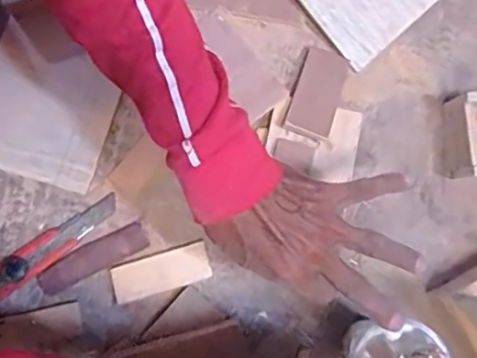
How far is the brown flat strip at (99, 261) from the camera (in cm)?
51.5
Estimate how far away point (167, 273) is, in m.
0.50
